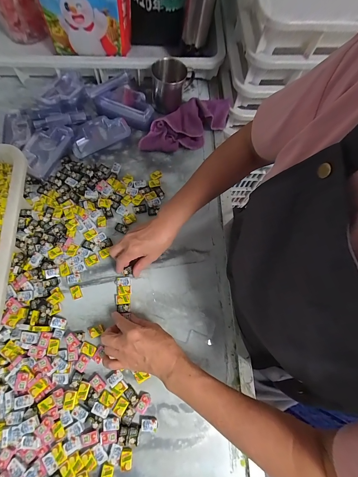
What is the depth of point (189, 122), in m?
0.513
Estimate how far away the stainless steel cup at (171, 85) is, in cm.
54.5
